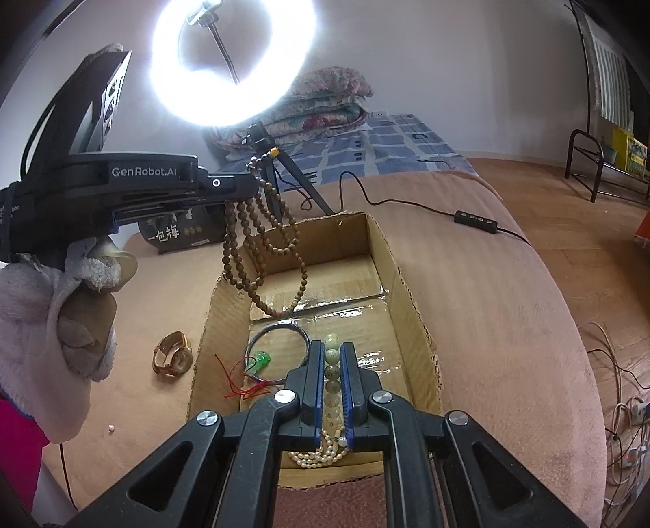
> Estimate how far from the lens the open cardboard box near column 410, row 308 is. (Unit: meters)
0.182
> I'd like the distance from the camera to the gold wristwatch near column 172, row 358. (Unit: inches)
9.5
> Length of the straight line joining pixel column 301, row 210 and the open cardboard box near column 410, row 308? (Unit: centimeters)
34.2
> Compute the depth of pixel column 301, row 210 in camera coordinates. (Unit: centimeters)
46.4
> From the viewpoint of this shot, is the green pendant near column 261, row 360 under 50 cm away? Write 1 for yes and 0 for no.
1
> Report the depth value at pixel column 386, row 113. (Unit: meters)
1.226
